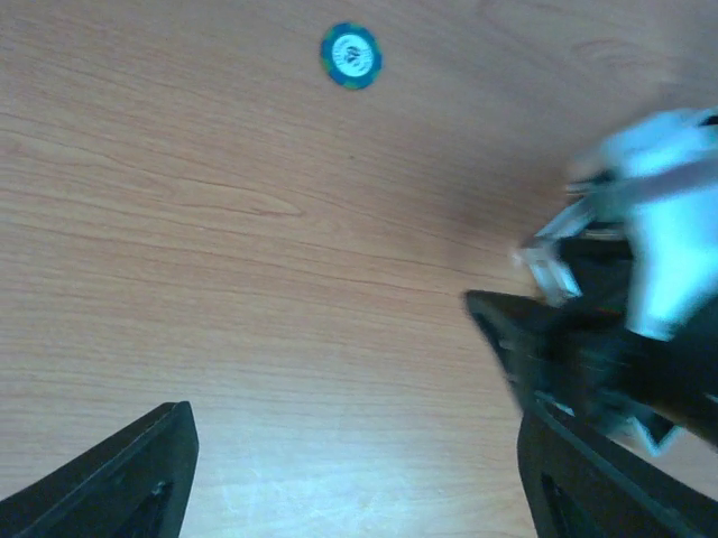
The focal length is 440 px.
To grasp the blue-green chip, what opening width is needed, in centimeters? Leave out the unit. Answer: 4
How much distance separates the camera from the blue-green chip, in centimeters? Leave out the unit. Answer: 27
